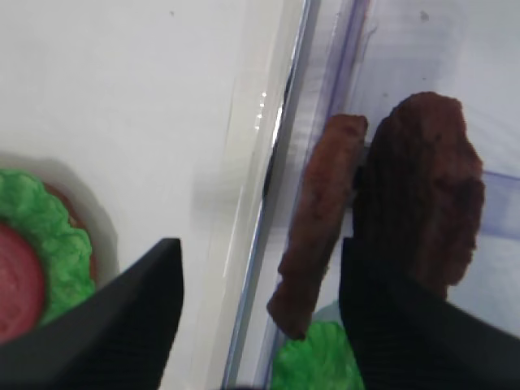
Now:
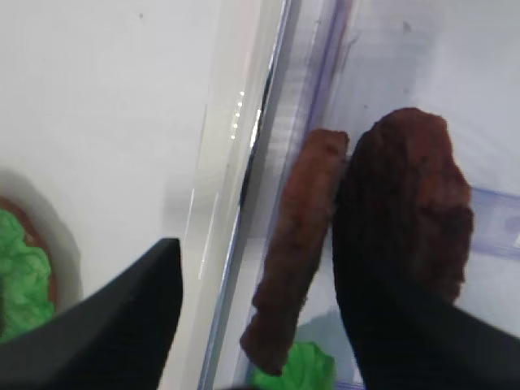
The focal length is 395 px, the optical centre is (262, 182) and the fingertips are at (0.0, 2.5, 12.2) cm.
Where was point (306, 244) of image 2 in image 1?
[326, 216]
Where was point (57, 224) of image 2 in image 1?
[96, 209]
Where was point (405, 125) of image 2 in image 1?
[421, 107]
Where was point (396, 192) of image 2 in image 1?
[413, 170]
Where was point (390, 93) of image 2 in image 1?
[409, 81]
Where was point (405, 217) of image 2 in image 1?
[421, 191]
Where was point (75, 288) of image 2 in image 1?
[113, 268]
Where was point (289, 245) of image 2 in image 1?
[311, 217]
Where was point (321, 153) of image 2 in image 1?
[340, 134]
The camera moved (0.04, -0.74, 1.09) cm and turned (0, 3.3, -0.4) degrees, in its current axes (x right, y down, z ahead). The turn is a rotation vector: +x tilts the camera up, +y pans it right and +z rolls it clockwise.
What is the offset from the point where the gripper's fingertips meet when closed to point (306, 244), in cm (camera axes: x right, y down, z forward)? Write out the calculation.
In image 1: (326, 216)
Lens distortion: small
With the camera's turn undone = (326, 216) rotated by (0, -3.3, 0.4) degrees = (303, 216)
Parallax in y = 216 - 244 = -28 px
Pixels from centre = 216 - 182 = 34 px
Depth = (focal length * move down - pixels from centre * move ahead) / parallax = (395 * (-0.74) - 34 * 1.09) / (-28) = (-292.3 - 37.06) / (-28) = -329.36 / (-28) = 11.8 cm
Right of the camera = (x - centre x) * depth / focal length = (306 - 262) * 11.8 / 395 = 1.3 cm
Down from the camera = (y - centre y) * depth / focal length = (244 - 182) * 11.8 / 395 = 1.9 cm
Offset = (right, down, depth) - fingertips = (1.3, 1.9, 11.8) - (0.0, 2.5, 12.2) = (1.3, -0.6, -0.4) cm
Between the fingers? yes
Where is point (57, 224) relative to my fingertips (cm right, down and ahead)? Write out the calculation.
In image 1: (96, 209)
Lens distortion: small
With the camera's turn undone = (96, 209) rotated by (0, -3.3, 0.4) degrees = (68, 208)
Parallax in y = 208 - 224 = -16 px
Pixels from centre = 208 - 182 = 26 px
Depth = (focal length * move down - pixels from centre * move ahead) / parallax = (395 * (-0.74) - 26 * 1.09) / (-16) = (-292.3 - 28.34) / (-16) = -320.64 / (-16) = 20.0 cm
Right of the camera = (x - centre x) * depth / focal length = (57 - 262) * 20.0 / 395 = -10.4 cm
Down from the camera = (y - centre y) * depth / focal length = (224 - 182) * 20.0 / 395 = 2.1 cm
Offset = (right, down, depth) - fingertips = (-10.4, 2.1, 20.0) - (0.0, 2.5, 12.2) = (-10.4, -0.4, 7.8) cm
Between the fingers? no
